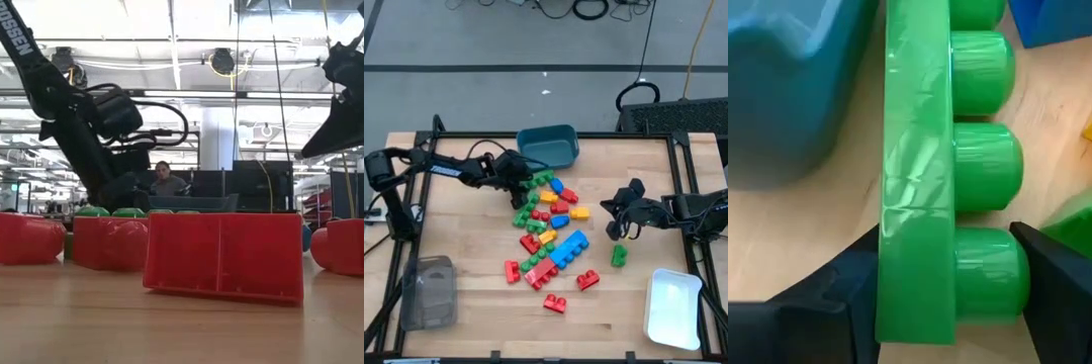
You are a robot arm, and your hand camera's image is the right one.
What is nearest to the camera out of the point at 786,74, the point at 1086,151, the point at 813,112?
the point at 786,74

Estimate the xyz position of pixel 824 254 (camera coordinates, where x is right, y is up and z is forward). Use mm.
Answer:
(-28, -24, 109)

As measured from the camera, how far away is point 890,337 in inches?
2.92

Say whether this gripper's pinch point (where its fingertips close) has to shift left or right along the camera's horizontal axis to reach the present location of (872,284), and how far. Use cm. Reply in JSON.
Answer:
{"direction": "left", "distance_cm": 2.2}

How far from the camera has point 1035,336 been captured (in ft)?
0.281

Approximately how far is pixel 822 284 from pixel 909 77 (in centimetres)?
5.6

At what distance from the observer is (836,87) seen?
94 mm

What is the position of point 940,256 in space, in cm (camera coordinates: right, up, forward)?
(0.7, -1.8, 7.7)

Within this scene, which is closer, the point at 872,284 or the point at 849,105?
the point at 872,284

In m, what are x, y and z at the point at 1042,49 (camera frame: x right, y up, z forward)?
(0.050, 0.051, 0.123)

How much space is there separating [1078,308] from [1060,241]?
29mm

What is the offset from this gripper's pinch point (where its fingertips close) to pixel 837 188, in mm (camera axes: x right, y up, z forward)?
(-39, 18, 5)

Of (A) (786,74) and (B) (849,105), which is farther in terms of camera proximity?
(B) (849,105)

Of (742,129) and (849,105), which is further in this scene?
(849,105)

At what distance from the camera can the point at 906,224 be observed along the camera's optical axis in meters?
0.079

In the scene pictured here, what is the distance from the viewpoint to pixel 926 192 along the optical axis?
0.264ft

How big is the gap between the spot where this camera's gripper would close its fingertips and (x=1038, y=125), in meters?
0.052

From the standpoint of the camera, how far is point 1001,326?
0.100 m

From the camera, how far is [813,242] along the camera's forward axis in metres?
0.110

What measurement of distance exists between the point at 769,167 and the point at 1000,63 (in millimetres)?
73

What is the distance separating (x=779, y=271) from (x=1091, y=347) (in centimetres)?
9.1

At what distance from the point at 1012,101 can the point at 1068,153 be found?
27 millimetres

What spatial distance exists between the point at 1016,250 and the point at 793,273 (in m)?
0.072

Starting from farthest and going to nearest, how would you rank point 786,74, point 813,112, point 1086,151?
point 1086,151
point 813,112
point 786,74

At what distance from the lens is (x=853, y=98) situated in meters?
0.122

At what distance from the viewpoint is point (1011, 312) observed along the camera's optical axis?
79 mm
